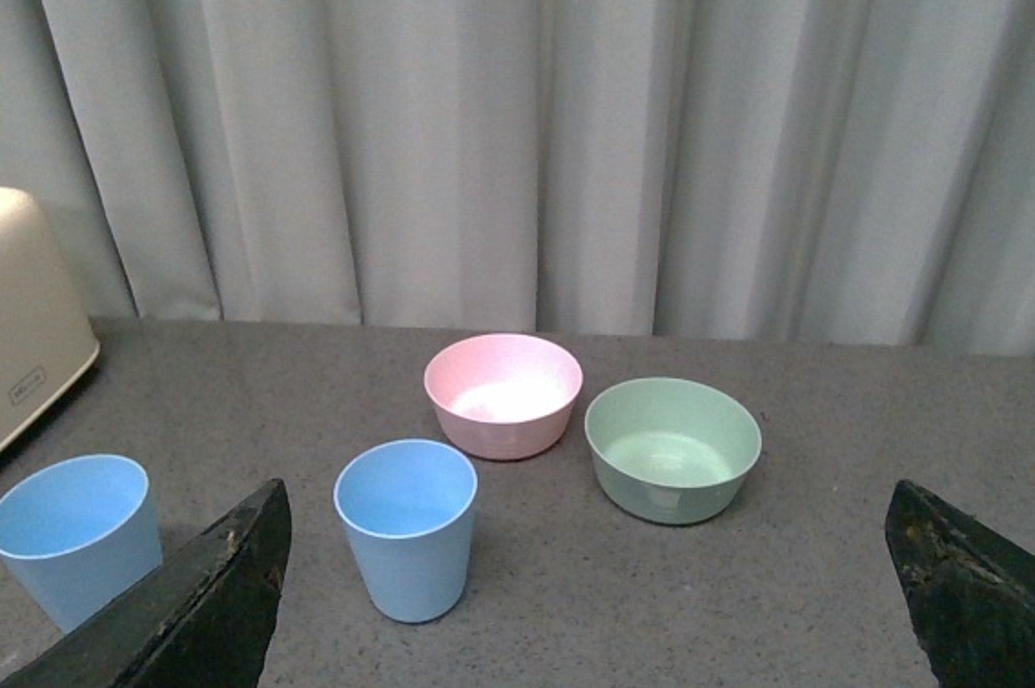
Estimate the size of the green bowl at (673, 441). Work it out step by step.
Actual size: about 11.7 cm
Opposite edges: (593, 450), (760, 450)
Size in pixels = 760 - 593 = 167 px
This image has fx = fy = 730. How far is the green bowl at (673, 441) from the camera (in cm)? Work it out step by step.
Depth = focal length * actual size / size in pixels = 730 * 11.7 / 167 = 51.1 cm
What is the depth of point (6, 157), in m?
0.63
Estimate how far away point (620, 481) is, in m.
0.47
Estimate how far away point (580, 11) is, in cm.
57.6
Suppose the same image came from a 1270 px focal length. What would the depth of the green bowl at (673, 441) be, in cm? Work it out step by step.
Depth = focal length * actual size / size in pixels = 1270 * 11.7 / 167 = 89.0 cm
